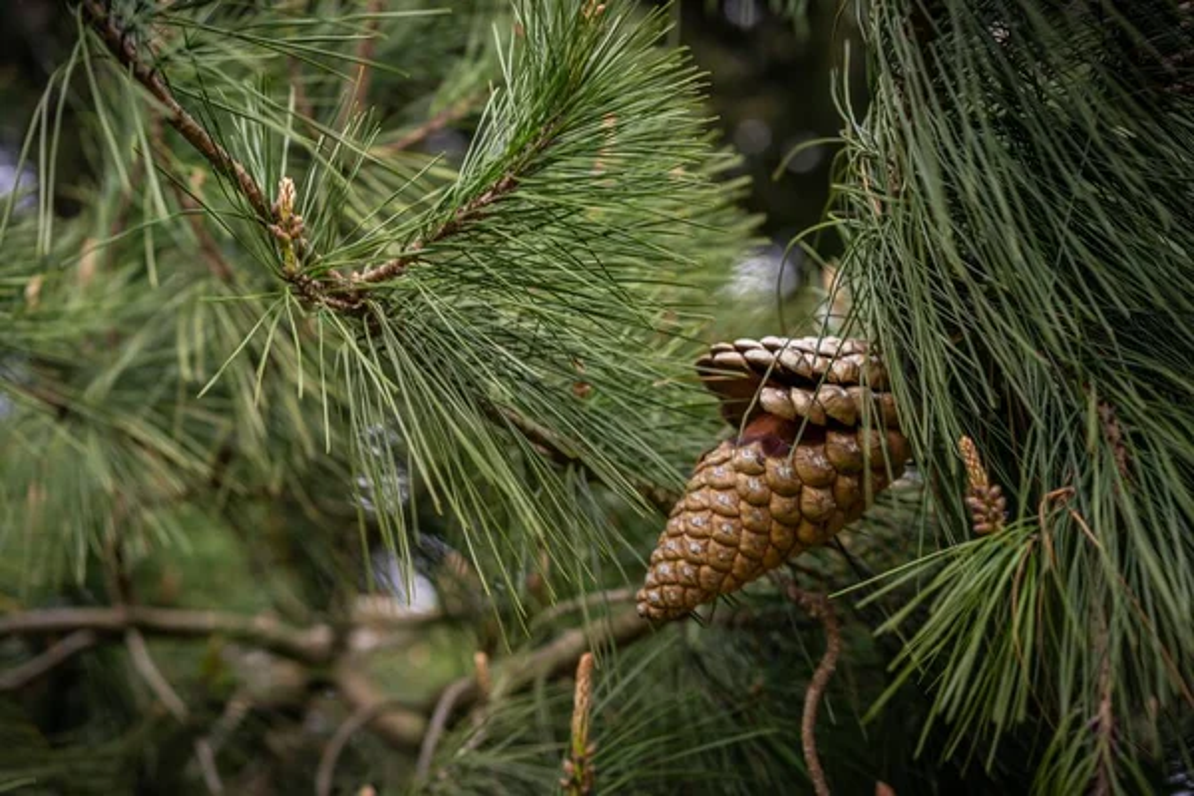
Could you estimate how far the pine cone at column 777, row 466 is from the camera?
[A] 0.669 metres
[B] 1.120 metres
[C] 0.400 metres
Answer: A
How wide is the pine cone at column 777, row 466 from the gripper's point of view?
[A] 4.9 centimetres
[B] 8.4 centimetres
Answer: B
